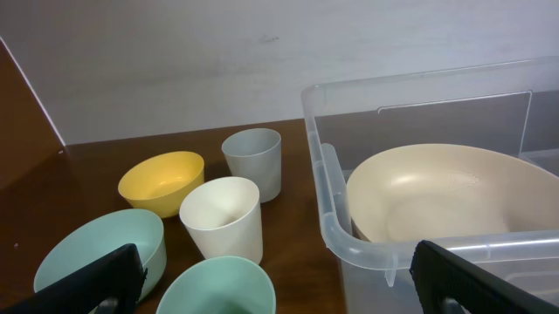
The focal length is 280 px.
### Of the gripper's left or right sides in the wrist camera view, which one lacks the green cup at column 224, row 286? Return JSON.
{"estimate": "right"}

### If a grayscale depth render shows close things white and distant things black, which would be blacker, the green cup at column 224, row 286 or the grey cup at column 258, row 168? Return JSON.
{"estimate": "the grey cup"}

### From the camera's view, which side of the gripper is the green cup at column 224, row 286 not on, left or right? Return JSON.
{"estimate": "right"}

